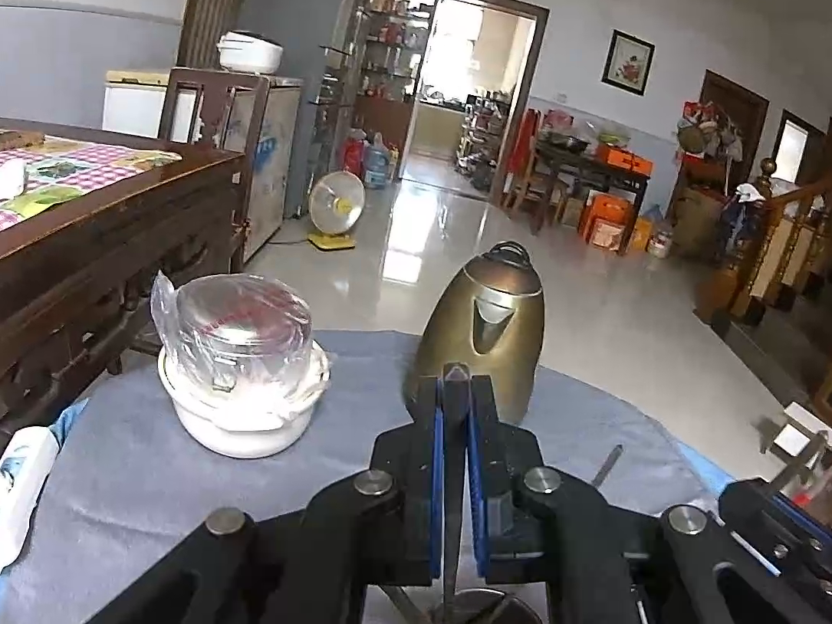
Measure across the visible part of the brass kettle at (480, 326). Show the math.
Real size ≈ 13.1 cm
Edges: (431, 315), (542, 340)
Apparent size = √((542 - 431)² + (340 - 315)²) = 114 px
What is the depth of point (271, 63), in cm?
199.7
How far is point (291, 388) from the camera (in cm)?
40.9
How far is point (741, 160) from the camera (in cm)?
453.0
